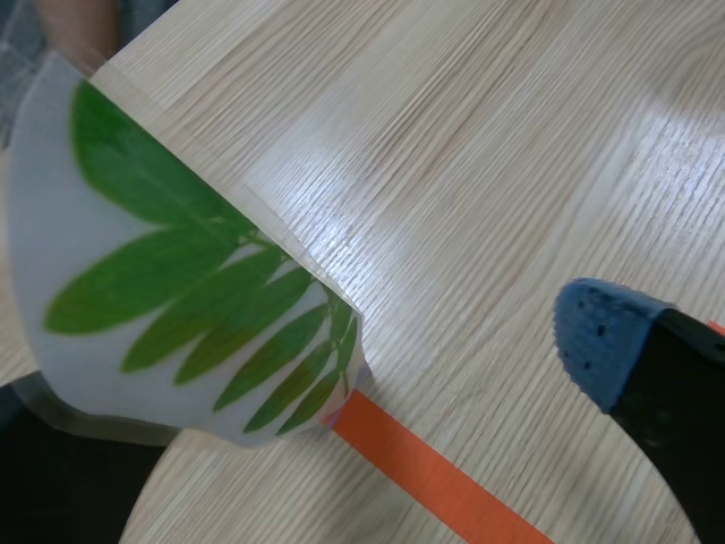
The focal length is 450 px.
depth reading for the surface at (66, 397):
6.9 cm
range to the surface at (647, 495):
17.2 cm
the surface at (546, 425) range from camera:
18.7 cm
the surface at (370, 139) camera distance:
25.8 cm
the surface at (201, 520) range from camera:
19.0 cm
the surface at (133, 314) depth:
7.3 cm
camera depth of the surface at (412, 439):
19.2 cm
